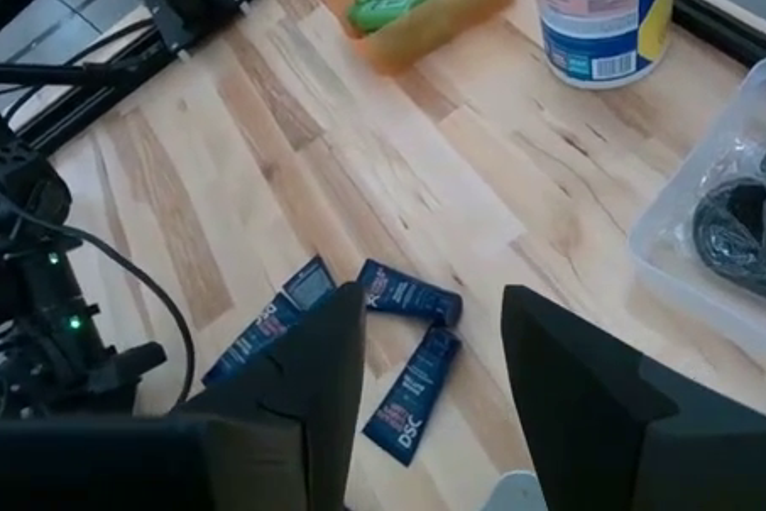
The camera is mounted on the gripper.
How far are you from the dark navy blue small tube at pixel [394, 428]? Measure from the fingertips. In centimeters, please. Digits only. 34.5
